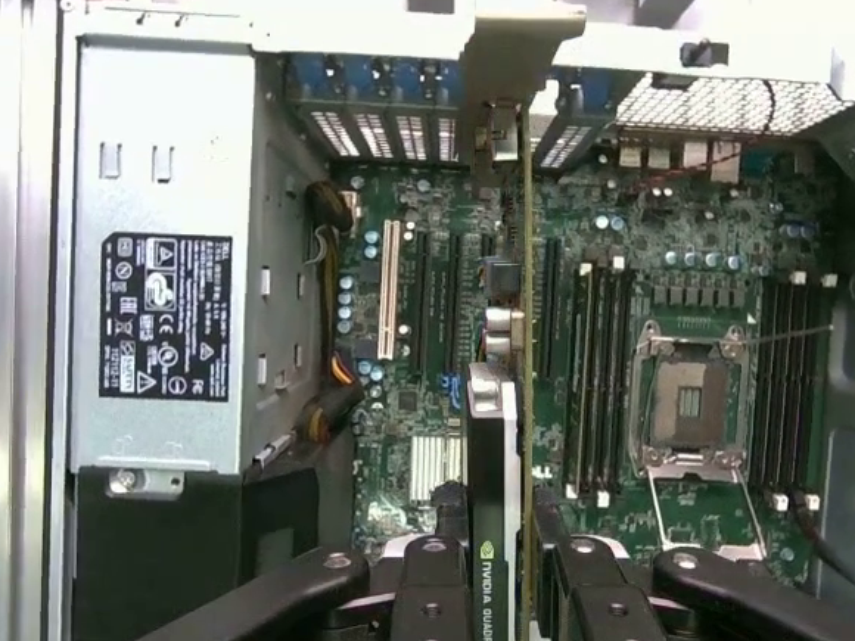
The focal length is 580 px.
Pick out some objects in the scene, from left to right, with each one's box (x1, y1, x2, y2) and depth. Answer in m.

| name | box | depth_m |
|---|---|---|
| black cable | [317, 225, 339, 373] | 0.353 |
| green motherboard | [335, 150, 837, 584] | 0.376 |
| metal cpu socket | [650, 355, 730, 448] | 0.378 |

